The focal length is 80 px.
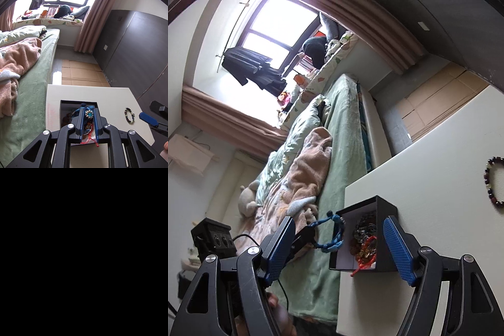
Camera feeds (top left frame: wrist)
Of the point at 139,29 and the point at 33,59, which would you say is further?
the point at 139,29

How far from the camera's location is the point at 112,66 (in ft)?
3.705

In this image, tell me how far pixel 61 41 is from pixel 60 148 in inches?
69.78

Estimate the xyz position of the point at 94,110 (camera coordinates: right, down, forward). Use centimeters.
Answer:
(1.6, 4.0, 11.4)

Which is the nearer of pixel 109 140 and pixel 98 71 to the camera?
pixel 109 140

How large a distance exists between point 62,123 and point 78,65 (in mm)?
1174

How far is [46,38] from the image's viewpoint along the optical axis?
680 mm

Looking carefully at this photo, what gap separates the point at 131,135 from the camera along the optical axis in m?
0.055

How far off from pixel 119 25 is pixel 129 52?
1.811ft

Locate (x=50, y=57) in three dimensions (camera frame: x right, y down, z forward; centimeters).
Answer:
(-21.8, -17.5, 47.4)

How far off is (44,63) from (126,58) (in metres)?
0.899

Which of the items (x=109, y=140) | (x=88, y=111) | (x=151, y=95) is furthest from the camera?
(x=151, y=95)

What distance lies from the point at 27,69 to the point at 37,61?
90mm

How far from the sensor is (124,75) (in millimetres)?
886

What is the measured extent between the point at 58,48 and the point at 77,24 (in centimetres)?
66.2

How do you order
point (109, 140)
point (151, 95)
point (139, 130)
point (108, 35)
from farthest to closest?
point (108, 35), point (151, 95), point (139, 130), point (109, 140)

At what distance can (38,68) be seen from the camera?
0.346 m

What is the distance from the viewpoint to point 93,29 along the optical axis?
4.169ft

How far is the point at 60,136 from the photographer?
59mm

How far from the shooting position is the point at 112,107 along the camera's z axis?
0.306 meters

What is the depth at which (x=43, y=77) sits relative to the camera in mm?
321

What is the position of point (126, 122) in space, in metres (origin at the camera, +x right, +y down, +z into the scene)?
(0.170, 0.154, 0.267)

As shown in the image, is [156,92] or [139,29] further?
[139,29]
